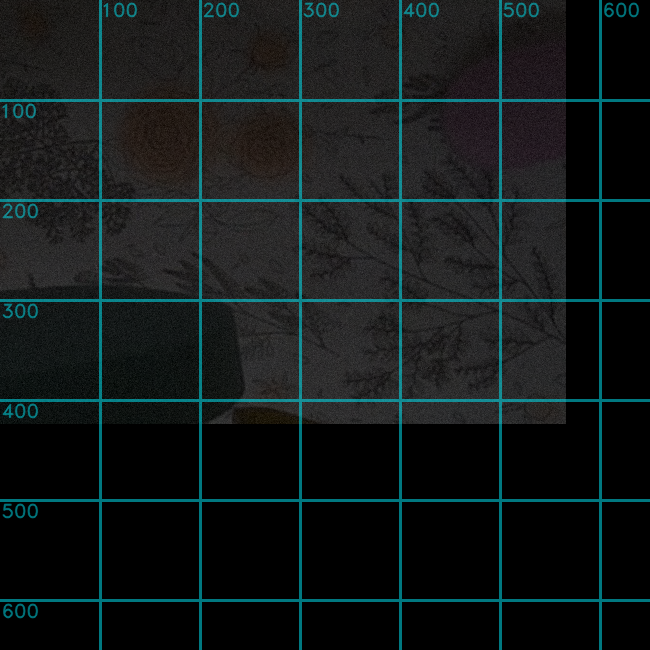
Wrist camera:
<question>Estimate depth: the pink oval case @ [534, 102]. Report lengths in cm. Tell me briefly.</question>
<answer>27.4cm from the camera.</answer>
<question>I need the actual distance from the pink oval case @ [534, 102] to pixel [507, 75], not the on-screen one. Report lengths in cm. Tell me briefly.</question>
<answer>Around 1.3cm.</answer>
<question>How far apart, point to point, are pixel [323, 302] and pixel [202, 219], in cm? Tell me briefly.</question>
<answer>5.8cm</answer>
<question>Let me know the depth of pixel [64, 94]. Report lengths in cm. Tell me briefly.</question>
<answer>Maybe 31.0cm.</answer>
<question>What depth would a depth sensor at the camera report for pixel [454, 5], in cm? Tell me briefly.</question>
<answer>Depth: 30.0cm.</answer>
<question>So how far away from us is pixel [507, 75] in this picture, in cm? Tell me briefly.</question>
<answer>Estimated at 27.4cm.</answer>
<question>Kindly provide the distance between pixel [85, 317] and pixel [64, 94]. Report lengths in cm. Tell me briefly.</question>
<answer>25.7cm</answer>
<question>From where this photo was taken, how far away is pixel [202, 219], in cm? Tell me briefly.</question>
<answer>Close to 30.6cm.</answer>
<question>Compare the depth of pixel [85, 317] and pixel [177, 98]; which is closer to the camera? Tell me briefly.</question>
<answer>Pixel [85, 317].</answer>
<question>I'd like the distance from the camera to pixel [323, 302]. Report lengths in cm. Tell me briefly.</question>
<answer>It's about 30.3cm away.</answer>
